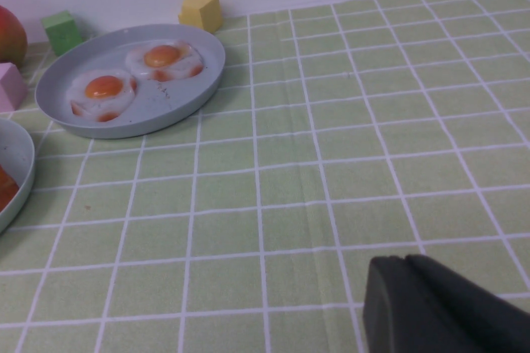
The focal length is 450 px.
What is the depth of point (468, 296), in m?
0.089
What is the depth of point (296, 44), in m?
0.465
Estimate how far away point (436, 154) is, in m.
0.324
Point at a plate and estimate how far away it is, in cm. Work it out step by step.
Position in the image: (167, 100)
Edges: (38, 105), (224, 58)
Apparent size = √((224 - 38)² + (105 - 58)²) = 192 px
Real size ≈ 18.1 cm
Distance from the camera = focal length × real size / apparent size = 450 × 18.1 / 192 = 42.4 cm
